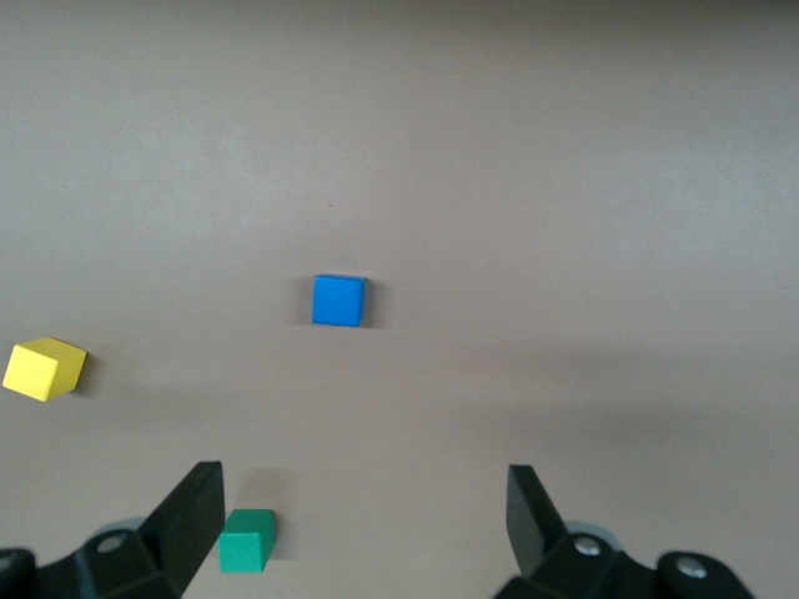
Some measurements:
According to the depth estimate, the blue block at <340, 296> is 0.500 meters from the camera.
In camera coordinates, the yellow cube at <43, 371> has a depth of 0.509 meters.
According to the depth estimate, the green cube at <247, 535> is 0.534 meters from the camera.
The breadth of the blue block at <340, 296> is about 0.052 meters.
